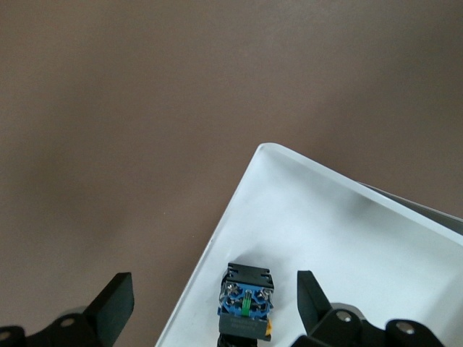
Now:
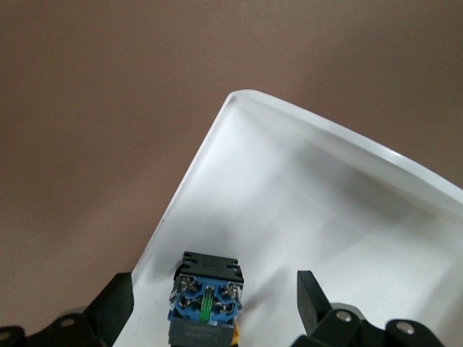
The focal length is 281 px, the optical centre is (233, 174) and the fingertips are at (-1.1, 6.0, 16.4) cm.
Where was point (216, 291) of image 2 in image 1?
[253, 294]
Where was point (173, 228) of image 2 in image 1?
[219, 245]
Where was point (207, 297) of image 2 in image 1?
[246, 298]
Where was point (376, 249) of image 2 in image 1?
[385, 262]
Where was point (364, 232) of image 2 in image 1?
[374, 248]
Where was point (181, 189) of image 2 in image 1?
[225, 216]
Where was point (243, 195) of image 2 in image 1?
[272, 220]
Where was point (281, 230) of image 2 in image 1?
[304, 246]
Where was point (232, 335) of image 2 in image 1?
[266, 327]
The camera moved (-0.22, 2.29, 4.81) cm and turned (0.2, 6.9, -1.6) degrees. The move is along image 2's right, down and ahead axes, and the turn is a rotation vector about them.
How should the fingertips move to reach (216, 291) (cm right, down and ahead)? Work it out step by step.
Same point in image 1: (253, 294)
Lens distortion: small
With the camera's turn undone = (253, 294) rotated by (-0.2, -6.9, 1.6) degrees = (216, 295)
Disparity in y = 295 - 291 = 4 px, too small to triangulate
Estimated depth ~ 14.6 cm
Right of the camera = (x - centre x) * depth / focal length = (216 - 233) * 14.6 / 281 = -0.9 cm
Down from the camera = (y - centre y) * depth / focal length = (291 - 174) * 14.6 / 281 = 6.1 cm
From the fingertips = (right, down, depth) - fingertips = (-0.9, 6.1, 14.6) - (-1.1, 6.0, 16.4) = (0.2, 0.1, -1.8) cm
Would the fingertips close on that exact spot? yes
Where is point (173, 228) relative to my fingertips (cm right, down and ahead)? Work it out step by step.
Same point in image 1: (219, 245)
Lens distortion: small
With the camera's turn undone = (219, 245) rotated by (-0.2, -6.9, 1.6) degrees = (183, 246)
Disparity in y = 246 - 228 = 18 px
Pixels from centre = 246 - 174 = 72 px
Depth = (focal length * move down - pixels from centre * move ahead) / disparity = (281 * 2.29 - 72 * 4.81) / 18 = (643.49 - 346.32) / 18 = 297.17 / 18 = 16.5 cm
Right of the camera = (x - centre x) * depth / focal length = (173 - 233) * 16.5 / 281 = -3.5 cm
Down from the camera = (y - centre y) * depth / focal length = (228 - 174) * 16.5 / 281 = 3.2 cm
From the fingertips = (right, down, depth) - fingertips = (-3.5, 3.2, 16.5) - (-1.1, 6.0, 16.4) = (-2.4, -2.8, 0.1) cm
Would the fingertips close on that exact spot? no
